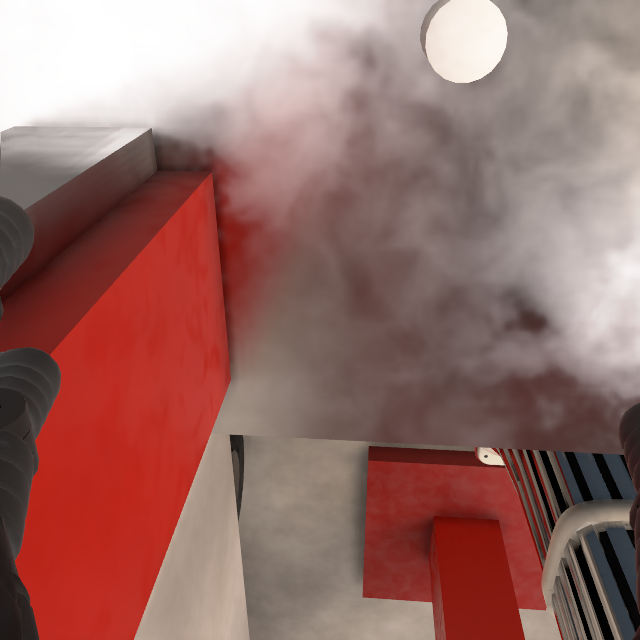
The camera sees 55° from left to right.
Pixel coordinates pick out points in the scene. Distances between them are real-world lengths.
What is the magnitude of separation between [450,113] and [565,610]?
688 millimetres

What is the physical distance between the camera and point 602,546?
765 mm

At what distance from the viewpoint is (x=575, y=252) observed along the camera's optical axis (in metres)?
0.45

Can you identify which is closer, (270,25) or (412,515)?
(270,25)

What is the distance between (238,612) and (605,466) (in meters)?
1.08

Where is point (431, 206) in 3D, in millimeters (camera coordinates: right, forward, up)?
(80, 438, 81)

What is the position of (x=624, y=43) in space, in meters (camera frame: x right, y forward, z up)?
(0.188, 0.378, 0.170)

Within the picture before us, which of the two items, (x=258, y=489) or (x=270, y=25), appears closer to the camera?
(x=270, y=25)

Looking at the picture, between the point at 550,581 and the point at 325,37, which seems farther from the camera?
the point at 550,581

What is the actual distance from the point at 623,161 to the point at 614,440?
0.24 m

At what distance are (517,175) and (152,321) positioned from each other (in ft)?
0.87

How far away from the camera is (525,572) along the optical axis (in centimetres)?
180.4

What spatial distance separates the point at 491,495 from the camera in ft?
5.48

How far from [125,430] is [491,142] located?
29.6 cm

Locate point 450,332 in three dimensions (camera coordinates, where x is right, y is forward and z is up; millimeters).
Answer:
(103, 486, -10)

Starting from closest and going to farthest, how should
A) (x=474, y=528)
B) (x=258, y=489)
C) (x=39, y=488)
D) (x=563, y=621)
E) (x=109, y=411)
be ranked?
(x=39, y=488)
(x=109, y=411)
(x=563, y=621)
(x=474, y=528)
(x=258, y=489)

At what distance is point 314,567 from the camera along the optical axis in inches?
77.19

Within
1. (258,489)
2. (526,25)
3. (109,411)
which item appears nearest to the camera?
(109,411)

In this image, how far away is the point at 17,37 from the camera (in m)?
0.41

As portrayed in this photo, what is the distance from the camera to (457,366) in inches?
19.69

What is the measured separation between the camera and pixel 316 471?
1.76 m

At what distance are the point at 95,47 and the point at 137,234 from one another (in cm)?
16.2

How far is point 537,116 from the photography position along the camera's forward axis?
0.40m
